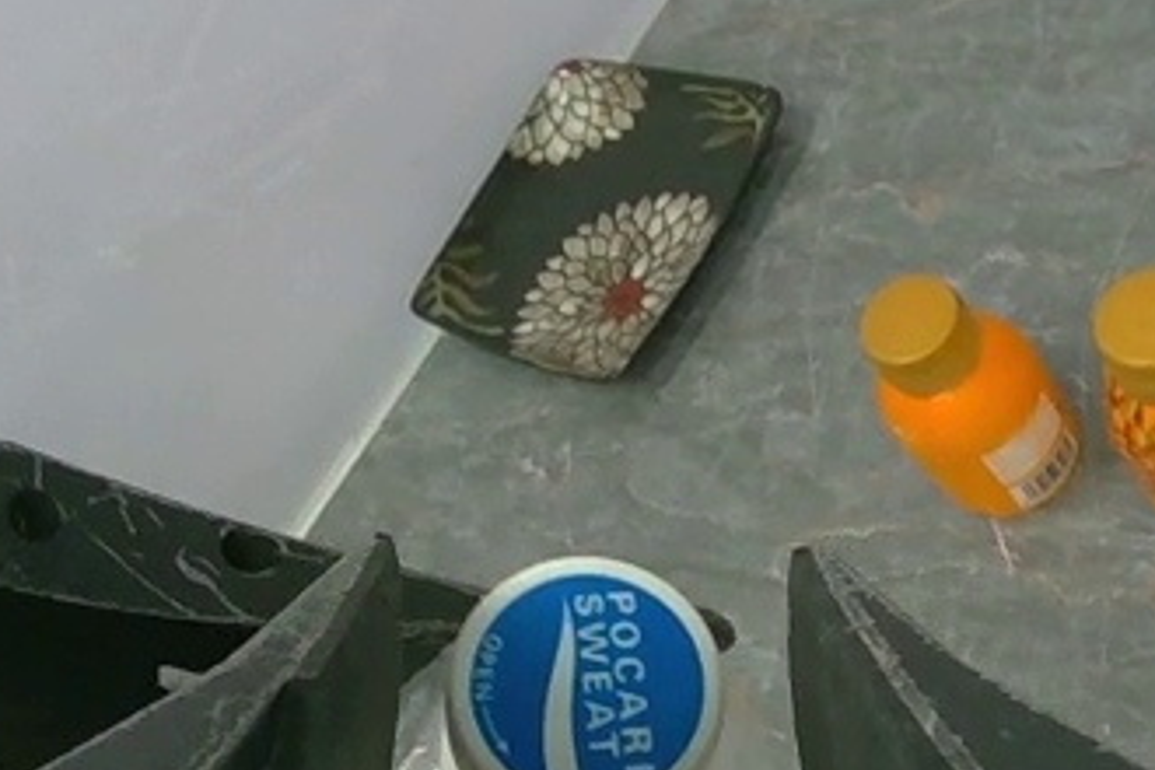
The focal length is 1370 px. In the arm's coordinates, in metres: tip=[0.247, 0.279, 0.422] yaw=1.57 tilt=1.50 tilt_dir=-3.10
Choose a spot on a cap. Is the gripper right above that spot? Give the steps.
Cap: at (586, 673)
Going straight down, the gripper lands at: (595, 578)
Offset right in the image: about -0.002 m
Offset up in the image: about -0.010 m
Image right, in the arm's axes = (cos(yaw), sin(yaw)) = (cos(1.57), sin(1.57)) = (0.001, 1.000)
Image up, in the arm's axes = (-sin(yaw), cos(yaw)) = (-1.000, 0.001)
Move = offset right * image right + offset up * image up = -0.002 * (0.001, 1.000) + (-0.010) * (-1.000, 0.001) = (0.010, -0.002) m
Target = tip + move = (0.247, 0.279) + (0.010, -0.002) = (0.257, 0.277) m
Length of the move = sqrt(0.010^2 + (-0.002)^2) = 0.010 m
Lined up (within 0.02 m)? 0.010 < 0.02, so yes
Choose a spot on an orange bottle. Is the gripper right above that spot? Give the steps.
Orange bottle: at (974, 400)
Going straight down, the gripper lands at: (595, 578)
Offset right in the image: about -0.034 m (measured parallel to the ground, though from here the point appears right of the landing spot)
Offset up in the image: about 0.225 m
Image right, in the arm's axes = (cos(yaw), sin(yaw)) = (cos(1.57), sin(1.57)) = (0.001, 1.000)
Image up, in the arm's axes = (-sin(yaw), cos(yaw)) = (-1.000, 0.001)
Move = offset right * image right + offset up * image up = -0.034 * (0.001, 1.000) + 0.225 * (-1.000, 0.001) = (-0.225, -0.034) m
Target = tip + move = (0.247, 0.279) + (-0.225, -0.034) = (0.022, 0.245) m
Length of the move = sqrt((-0.225)^2 + (-0.034)^2) = 0.228 m
Lined up (within 0.02 m)? 0.228 >= 0.02, so no
